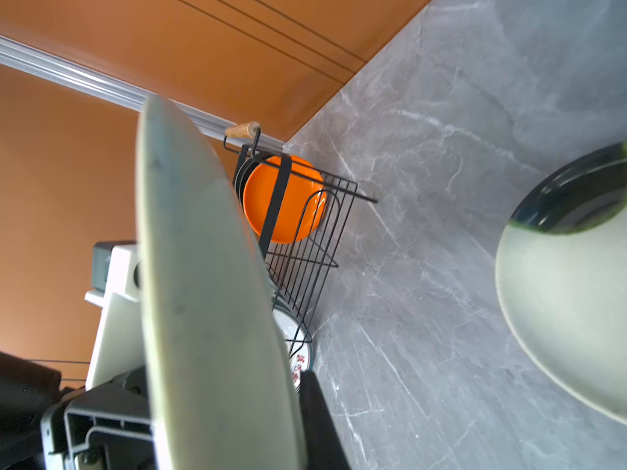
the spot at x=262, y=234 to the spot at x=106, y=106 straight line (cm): 66.4
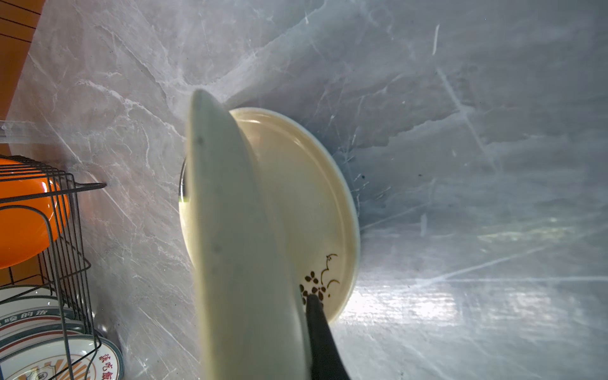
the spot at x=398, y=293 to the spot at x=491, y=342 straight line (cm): 4.4
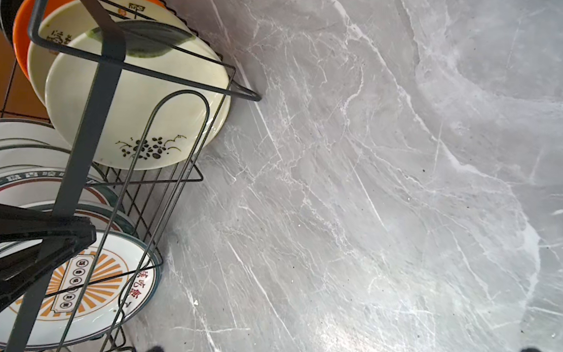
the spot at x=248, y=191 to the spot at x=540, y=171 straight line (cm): 27.7
